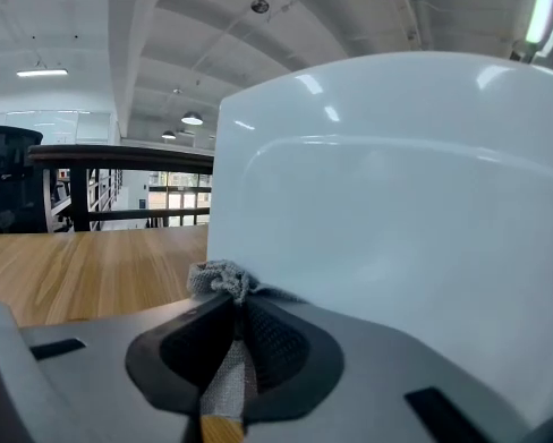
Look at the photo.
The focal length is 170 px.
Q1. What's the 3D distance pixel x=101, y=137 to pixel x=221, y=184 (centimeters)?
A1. about 602 cm

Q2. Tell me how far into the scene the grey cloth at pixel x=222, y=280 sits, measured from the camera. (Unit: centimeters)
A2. about 11 cm

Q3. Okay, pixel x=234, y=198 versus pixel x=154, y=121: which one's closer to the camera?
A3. pixel x=234, y=198

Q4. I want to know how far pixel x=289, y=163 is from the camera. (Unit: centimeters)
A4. about 9 cm

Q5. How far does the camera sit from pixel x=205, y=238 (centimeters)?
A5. about 48 cm

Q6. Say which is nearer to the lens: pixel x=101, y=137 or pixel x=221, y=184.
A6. pixel x=221, y=184

